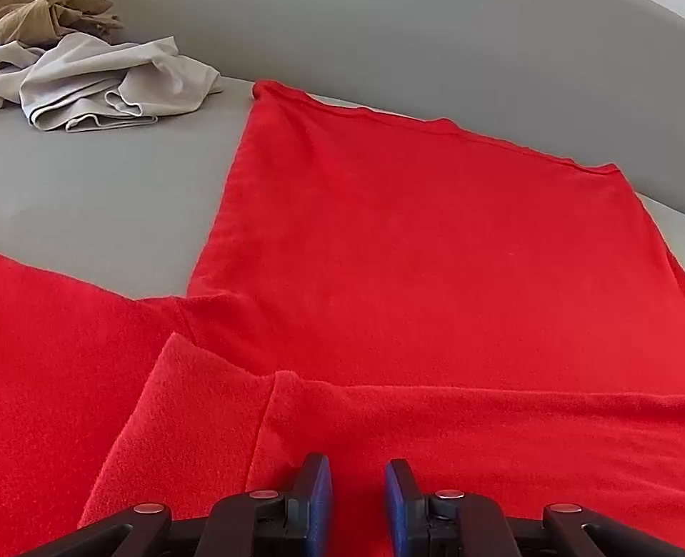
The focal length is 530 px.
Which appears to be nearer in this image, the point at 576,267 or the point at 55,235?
the point at 55,235

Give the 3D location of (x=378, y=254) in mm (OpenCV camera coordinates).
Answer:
(20, -14, 305)

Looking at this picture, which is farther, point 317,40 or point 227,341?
point 317,40

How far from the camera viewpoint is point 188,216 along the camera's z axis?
0.300m

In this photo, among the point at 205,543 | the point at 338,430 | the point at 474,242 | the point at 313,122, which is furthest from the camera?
the point at 313,122

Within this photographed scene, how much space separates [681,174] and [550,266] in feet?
1.192

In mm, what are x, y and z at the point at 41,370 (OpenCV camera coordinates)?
(-103, 28, 158)

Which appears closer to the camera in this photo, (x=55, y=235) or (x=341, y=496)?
(x=341, y=496)

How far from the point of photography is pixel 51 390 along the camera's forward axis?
0.499ft

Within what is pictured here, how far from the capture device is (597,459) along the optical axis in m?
0.187

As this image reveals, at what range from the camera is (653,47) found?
0.523 meters

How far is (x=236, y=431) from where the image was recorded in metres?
0.154

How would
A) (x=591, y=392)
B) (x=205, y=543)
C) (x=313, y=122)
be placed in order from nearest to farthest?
(x=205, y=543)
(x=591, y=392)
(x=313, y=122)

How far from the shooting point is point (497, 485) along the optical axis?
0.545ft

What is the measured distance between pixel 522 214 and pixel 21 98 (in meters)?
0.441

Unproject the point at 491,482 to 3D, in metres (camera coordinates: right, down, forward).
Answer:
(0.051, 0.069, 0.168)

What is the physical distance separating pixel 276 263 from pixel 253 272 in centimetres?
1.7

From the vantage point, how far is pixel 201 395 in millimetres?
159

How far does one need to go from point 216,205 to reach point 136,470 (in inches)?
8.55

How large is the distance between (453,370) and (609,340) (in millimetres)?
120

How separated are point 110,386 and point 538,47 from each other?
576 mm

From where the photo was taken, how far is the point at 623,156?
0.553m

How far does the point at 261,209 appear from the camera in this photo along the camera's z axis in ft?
1.046
